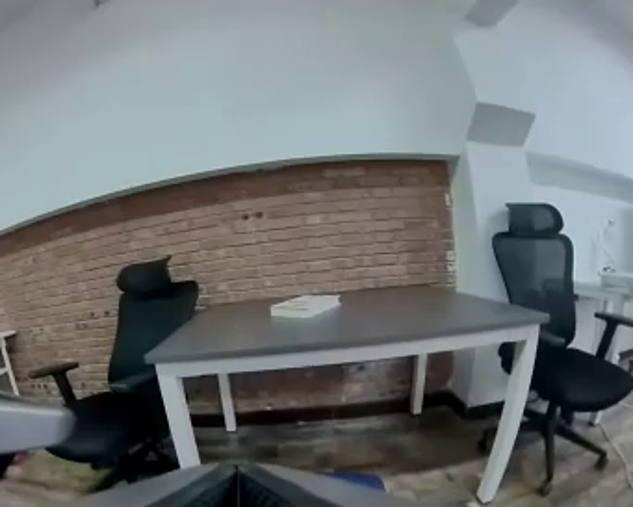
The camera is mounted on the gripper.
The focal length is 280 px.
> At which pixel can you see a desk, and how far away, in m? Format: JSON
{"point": [349, 327], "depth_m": 0.79}
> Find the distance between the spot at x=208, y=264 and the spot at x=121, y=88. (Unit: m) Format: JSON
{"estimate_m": 1.08}
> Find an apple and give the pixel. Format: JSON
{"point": null}
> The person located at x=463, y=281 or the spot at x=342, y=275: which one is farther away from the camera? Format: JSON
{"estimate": null}
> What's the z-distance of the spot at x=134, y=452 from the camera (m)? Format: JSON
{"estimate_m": 0.83}
